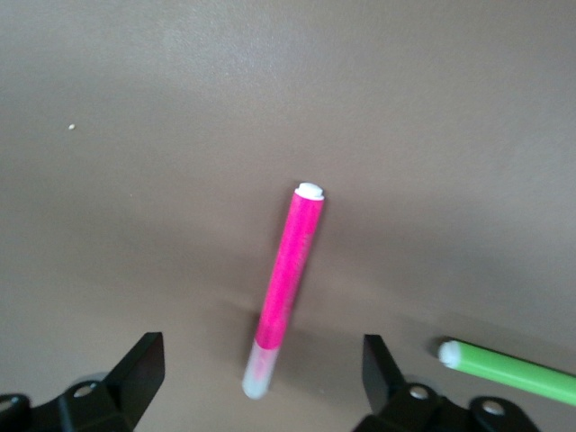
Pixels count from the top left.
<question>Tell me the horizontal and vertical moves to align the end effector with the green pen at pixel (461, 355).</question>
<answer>Move 0.106 m right and 0.020 m down.</answer>
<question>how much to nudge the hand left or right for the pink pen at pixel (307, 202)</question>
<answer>Around 0.020 m right.</answer>
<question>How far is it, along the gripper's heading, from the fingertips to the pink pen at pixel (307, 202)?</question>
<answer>That'd be 0.021 m.</answer>
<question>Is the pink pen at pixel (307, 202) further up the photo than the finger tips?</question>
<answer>Yes.</answer>
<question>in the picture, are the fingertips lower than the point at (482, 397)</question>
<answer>No.</answer>
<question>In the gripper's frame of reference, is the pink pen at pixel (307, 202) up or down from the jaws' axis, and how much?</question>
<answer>A correction of 0.065 m up.</answer>
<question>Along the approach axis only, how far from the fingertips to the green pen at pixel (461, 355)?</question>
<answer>0.024 m.</answer>
